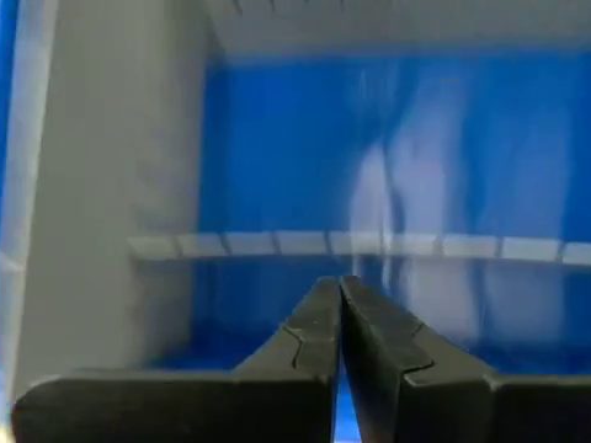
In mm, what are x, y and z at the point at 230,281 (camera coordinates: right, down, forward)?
(-67, 62, 417)

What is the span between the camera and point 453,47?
40.0 centimetres

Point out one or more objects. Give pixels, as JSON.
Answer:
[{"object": "grey divider panel", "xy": [118, 161]}]

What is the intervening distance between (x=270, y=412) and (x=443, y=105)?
0.41 meters

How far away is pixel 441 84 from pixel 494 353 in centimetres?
26.7

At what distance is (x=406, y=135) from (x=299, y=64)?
0.452 ft

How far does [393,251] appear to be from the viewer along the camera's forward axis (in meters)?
0.39

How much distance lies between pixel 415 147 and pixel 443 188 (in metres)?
0.05

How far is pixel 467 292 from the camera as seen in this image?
38.0cm

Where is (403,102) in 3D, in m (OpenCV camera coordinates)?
(0.109, -0.120, 0.401)

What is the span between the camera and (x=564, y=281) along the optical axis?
36.5 centimetres

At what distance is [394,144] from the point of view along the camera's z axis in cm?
39.6

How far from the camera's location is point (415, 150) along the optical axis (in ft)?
1.28

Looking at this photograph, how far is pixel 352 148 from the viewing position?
40.2cm

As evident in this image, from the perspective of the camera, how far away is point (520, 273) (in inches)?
14.68
